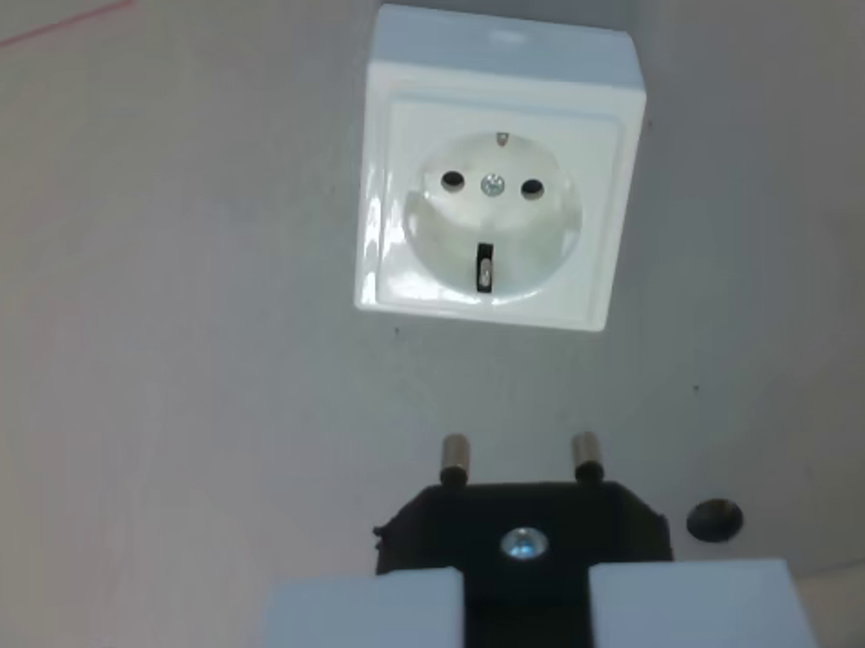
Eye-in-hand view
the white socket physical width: 59 mm
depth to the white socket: 235 mm
